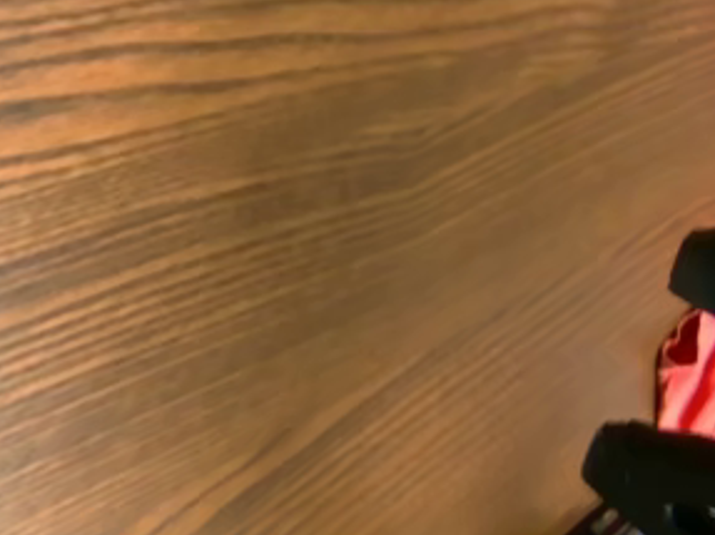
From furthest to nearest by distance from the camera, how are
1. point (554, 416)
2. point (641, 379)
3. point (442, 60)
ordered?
point (641, 379)
point (554, 416)
point (442, 60)

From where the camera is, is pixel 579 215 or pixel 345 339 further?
pixel 579 215

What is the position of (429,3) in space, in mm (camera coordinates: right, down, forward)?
(20, -77, 250)

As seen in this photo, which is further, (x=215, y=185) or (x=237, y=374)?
(x=237, y=374)

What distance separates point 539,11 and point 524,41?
0.036 ft

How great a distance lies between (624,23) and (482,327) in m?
0.130

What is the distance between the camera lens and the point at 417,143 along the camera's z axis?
269 mm

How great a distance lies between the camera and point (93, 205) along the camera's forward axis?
181mm

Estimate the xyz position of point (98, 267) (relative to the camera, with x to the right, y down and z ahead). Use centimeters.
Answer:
(-6.2, 0.0, 18.8)

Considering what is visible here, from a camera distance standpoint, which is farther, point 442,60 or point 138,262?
point 442,60

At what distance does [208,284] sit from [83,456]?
0.187ft

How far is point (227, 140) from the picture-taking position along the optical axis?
206 millimetres

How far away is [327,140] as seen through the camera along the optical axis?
236 millimetres

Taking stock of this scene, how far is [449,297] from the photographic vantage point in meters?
0.316

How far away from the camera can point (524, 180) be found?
0.328 meters

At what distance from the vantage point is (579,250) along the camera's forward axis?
0.386 meters

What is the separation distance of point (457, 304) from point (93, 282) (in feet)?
0.553

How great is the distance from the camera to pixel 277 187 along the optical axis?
0.744 ft

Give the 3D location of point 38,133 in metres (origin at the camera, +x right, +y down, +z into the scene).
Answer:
(-0.068, -0.029, 0.165)

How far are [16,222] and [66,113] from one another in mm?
26

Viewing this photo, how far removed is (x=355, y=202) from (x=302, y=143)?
0.033m

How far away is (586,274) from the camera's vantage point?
40.3 cm

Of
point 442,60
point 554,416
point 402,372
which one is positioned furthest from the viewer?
point 554,416
